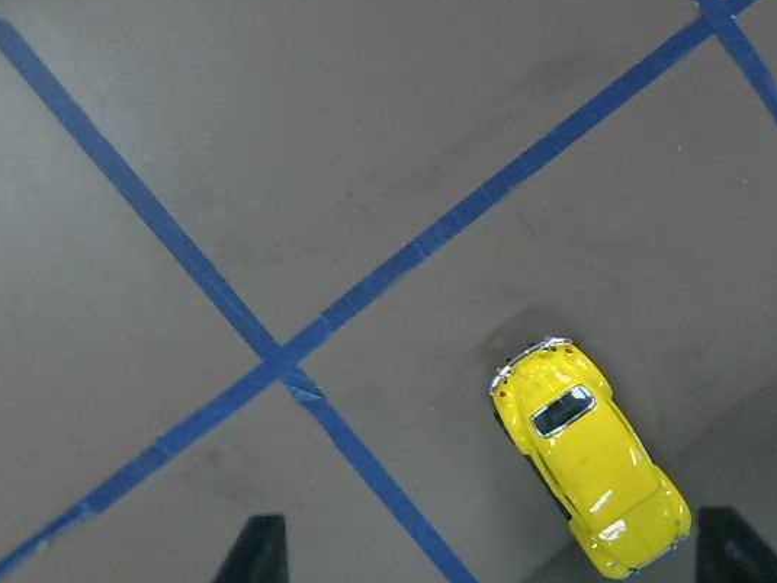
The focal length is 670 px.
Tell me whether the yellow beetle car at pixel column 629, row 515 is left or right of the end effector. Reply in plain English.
Relative to my fingers, the yellow beetle car at pixel column 629, row 515 is on my right.

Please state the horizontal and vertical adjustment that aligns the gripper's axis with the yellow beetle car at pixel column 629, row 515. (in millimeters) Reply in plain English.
The alignment correction needed for the yellow beetle car at pixel column 629, row 515 in the gripper's own frame is 66 mm to the right and 47 mm down.

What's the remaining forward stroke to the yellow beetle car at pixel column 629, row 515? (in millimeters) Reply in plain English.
In the pointing direction, the distance still to close between the jaws and the yellow beetle car at pixel column 629, row 515 is 111 mm.

